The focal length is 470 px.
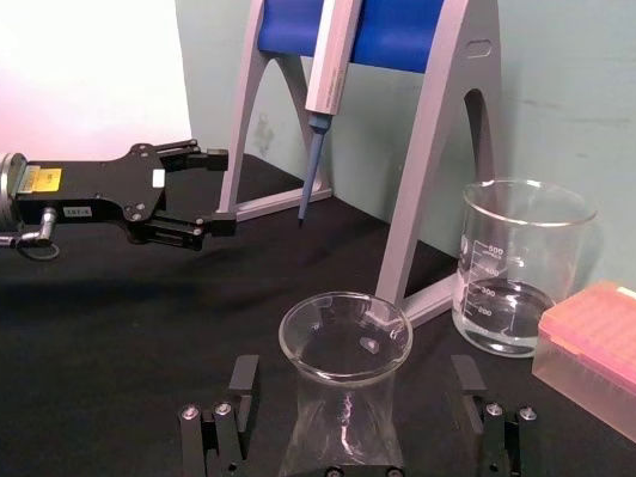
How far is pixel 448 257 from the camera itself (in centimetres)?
50.7

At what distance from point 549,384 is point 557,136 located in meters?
0.196

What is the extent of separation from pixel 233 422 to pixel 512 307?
0.270m

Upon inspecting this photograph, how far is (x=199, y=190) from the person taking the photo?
703 millimetres

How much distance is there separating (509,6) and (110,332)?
43.2 cm

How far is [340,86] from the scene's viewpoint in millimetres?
399

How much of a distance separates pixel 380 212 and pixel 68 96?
28.60 inches

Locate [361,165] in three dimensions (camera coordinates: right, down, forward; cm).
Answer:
(5.7, -9.5, 60.9)

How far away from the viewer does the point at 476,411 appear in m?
0.140

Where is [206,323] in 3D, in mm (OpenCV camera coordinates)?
(-95, 72, 408)

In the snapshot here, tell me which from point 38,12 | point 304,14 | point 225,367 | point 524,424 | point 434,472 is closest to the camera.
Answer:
point 524,424

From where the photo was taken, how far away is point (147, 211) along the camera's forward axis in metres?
0.334

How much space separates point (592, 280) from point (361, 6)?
0.301 m

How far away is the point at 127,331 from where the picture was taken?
40.0 cm

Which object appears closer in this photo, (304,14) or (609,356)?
(609,356)

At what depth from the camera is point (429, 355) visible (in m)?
0.370

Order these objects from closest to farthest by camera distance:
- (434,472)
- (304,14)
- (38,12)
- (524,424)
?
(524,424) < (434,472) < (304,14) < (38,12)

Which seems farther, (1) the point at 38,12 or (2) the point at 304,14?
(1) the point at 38,12

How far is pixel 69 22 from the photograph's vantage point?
90.0 centimetres

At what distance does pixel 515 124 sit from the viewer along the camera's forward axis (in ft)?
1.336

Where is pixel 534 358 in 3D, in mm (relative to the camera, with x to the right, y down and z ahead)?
(159, 88, 342)

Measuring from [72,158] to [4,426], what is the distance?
812 mm
